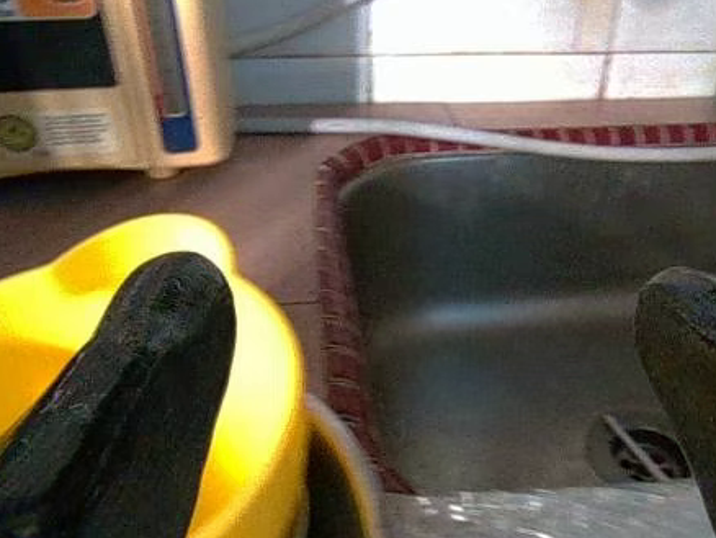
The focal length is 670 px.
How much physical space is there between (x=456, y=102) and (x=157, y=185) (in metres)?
0.253

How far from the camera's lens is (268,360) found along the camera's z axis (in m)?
0.166

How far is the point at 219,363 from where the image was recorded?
0.094 metres

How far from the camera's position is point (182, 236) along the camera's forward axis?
0.660 ft

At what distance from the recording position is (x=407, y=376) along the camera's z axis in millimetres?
467

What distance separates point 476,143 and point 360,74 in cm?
11.6

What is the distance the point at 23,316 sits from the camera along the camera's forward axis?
0.191 meters

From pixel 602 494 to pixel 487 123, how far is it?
14.32 inches

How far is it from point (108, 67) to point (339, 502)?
0.253 meters

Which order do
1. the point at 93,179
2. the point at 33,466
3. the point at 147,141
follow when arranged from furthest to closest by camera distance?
the point at 93,179 → the point at 147,141 → the point at 33,466

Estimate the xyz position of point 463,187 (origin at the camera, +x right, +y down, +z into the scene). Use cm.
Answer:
(7.5, -5.8, 46.1)

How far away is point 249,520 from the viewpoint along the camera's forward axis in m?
0.130

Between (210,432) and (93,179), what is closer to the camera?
(210,432)

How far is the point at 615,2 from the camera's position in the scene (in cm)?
49.7

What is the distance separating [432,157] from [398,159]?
24 mm

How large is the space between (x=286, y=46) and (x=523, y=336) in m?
0.283

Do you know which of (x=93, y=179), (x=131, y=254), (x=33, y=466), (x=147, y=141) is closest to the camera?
(x=33, y=466)

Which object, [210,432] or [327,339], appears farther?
[327,339]

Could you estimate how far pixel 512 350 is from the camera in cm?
49.3

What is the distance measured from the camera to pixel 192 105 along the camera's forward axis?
346mm

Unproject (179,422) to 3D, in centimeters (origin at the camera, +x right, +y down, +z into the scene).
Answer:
(-2.1, 1.8, 7.9)

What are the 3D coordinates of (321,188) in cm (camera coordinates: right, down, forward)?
(-2.1, -4.7, 38.8)
